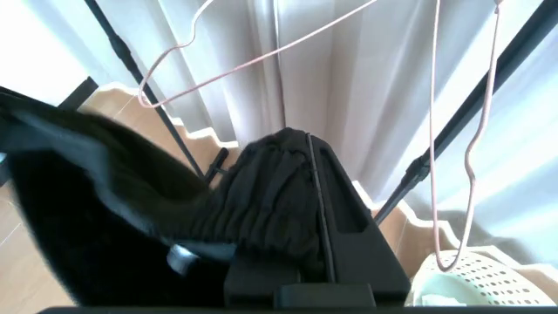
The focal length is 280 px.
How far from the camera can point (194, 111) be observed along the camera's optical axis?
4.518 feet

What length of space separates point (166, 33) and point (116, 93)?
102.4 cm

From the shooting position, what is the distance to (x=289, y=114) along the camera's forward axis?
0.961 meters

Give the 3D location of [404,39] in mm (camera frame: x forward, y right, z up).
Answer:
(596, 267, 247)

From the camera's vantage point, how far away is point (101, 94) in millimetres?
1764

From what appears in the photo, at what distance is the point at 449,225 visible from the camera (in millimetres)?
1190

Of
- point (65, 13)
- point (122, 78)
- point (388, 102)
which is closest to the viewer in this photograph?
point (388, 102)

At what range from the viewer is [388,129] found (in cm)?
87.4

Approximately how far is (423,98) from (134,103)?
160.5 cm

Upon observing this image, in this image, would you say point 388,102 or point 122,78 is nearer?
point 388,102

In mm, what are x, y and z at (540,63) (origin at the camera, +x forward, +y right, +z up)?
(511, 475, 170)

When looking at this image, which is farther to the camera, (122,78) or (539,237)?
(122,78)

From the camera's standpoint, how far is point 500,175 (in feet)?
2.578

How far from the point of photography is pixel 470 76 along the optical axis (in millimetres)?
565

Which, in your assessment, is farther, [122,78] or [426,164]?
[122,78]

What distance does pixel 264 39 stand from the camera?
739 mm

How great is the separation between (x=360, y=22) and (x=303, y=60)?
0.201 meters

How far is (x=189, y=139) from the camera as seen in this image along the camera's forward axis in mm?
1547

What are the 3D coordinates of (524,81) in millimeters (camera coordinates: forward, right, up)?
(555, 485, 148)

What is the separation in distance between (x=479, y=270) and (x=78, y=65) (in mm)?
2111

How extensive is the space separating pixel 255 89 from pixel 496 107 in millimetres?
691

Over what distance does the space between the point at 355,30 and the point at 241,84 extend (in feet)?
1.526

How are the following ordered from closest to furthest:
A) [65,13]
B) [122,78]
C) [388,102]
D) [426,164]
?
[426,164] < [388,102] < [65,13] < [122,78]
